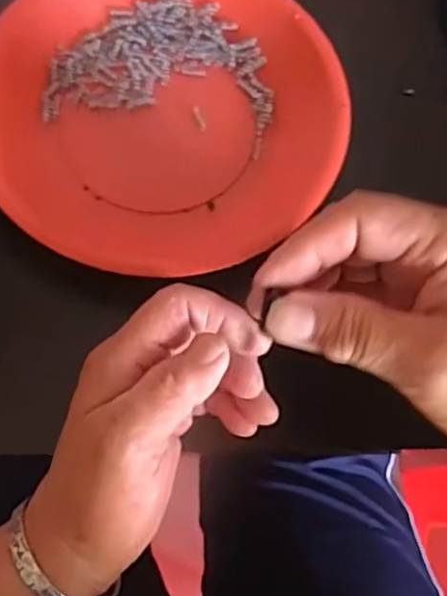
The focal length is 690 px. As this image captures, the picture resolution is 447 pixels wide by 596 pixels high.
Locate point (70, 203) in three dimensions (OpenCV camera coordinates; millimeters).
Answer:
(-80, -49, 358)

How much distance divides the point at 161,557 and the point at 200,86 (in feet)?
1.20

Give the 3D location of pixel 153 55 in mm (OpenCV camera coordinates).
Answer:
(-40, -139, 397)

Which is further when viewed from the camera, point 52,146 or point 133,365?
point 52,146

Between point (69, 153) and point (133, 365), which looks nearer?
point (133, 365)

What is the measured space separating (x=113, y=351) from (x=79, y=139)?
0.16 m

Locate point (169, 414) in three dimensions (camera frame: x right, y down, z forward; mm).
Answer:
(-20, 43, 254)

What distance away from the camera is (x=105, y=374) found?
261mm

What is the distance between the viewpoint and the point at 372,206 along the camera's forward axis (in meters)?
0.24

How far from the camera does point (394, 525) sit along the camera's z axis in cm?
51.6

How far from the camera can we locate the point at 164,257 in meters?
0.35

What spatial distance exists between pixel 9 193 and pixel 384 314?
200 mm

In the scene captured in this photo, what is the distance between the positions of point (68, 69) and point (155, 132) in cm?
6.3

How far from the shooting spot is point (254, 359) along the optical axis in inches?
11.49

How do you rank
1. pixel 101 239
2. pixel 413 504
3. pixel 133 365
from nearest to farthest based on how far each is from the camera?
pixel 133 365
pixel 101 239
pixel 413 504

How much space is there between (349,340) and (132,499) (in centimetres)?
9.6

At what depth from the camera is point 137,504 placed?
0.25 metres

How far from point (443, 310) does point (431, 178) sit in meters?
0.16

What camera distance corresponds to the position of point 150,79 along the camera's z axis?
0.39m

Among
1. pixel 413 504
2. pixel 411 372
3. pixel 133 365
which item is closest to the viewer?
pixel 411 372

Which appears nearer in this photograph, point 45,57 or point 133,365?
point 133,365

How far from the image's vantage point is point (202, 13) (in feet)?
1.32

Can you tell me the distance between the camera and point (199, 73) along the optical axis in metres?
0.40
